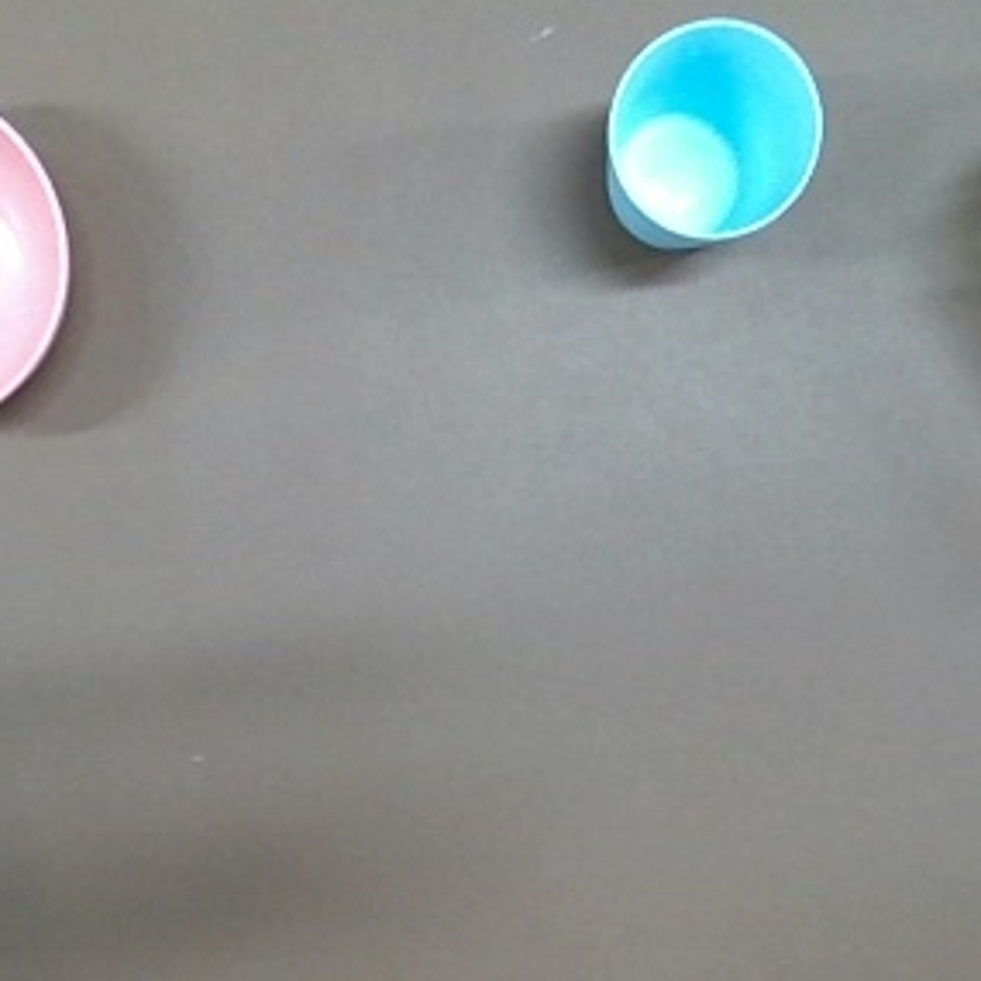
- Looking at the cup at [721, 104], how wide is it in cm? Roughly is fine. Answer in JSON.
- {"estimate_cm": 8}
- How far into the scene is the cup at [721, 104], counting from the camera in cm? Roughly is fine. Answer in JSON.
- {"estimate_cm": 53}
